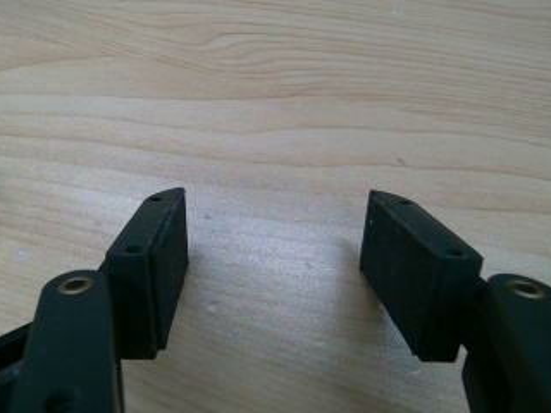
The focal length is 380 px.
(1) From the camera's point of view, is the surface at column 381, row 98 or the surface at column 331, row 18 farther away?
Solution: the surface at column 331, row 18
(2) Report the point-to-point distance between the surface at column 360, row 73 and the surface at column 109, row 23. Give it in metres.
Solution: 0.109 m
(3) What depth does the camera see the surface at column 109, row 23 at? Give it in metres.
Solution: 0.156 m
(4) farther from camera: the surface at column 288, row 369 or the surface at column 360, row 73?
Solution: the surface at column 360, row 73
